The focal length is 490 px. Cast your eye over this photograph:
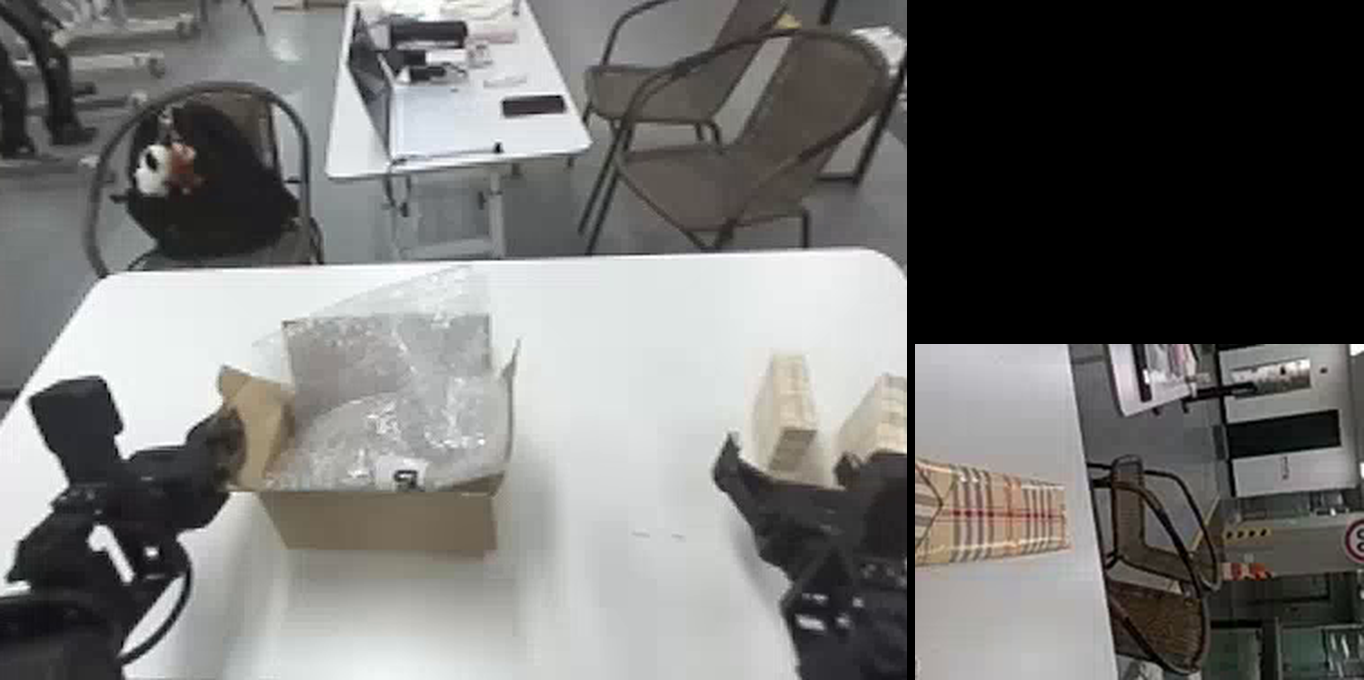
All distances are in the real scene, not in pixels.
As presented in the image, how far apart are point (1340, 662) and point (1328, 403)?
4.971 meters

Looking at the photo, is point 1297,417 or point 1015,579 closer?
point 1015,579

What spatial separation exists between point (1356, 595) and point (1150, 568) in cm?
909.9

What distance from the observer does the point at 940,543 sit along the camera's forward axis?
0.463 ft

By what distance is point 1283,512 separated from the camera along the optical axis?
9.642 meters

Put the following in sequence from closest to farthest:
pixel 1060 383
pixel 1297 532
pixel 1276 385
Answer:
pixel 1060 383
pixel 1297 532
pixel 1276 385

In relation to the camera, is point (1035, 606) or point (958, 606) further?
point (1035, 606)

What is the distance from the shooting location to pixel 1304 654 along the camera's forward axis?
9.647 meters

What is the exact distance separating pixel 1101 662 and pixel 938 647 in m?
0.269

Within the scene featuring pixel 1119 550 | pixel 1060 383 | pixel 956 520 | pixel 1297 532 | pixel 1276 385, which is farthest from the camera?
pixel 1276 385

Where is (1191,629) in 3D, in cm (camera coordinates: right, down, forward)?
(16.3, 36.7, 155.5)

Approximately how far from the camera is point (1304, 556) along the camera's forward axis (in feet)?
25.771

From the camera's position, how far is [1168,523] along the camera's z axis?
1681 mm

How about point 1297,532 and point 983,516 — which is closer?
point 983,516

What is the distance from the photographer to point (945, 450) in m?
0.318

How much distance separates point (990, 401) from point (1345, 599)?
10555mm

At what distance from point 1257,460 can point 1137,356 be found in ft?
28.887

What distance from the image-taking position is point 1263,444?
376.04 inches

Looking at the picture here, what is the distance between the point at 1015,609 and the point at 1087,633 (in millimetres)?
145

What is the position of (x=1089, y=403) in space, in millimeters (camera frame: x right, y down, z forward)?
(-304, -666, 2979)

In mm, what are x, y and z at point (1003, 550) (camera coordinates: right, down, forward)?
(-48, 13, 175)

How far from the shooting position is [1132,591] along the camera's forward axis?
1.654 m

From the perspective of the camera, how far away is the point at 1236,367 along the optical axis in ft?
31.033
